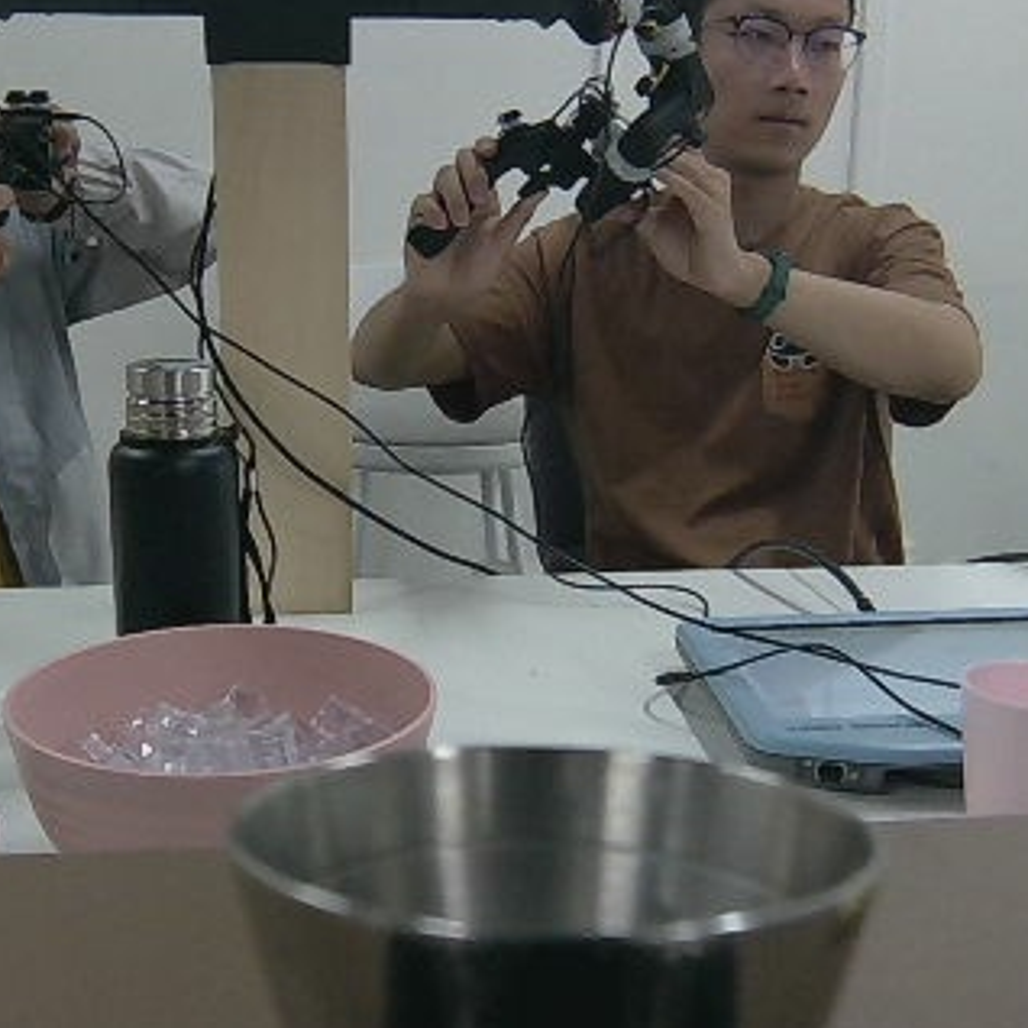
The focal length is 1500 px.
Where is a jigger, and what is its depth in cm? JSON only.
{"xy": [551, 968], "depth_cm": 18.4}
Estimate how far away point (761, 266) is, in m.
1.298
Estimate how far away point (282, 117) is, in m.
1.040
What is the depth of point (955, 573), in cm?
124.1
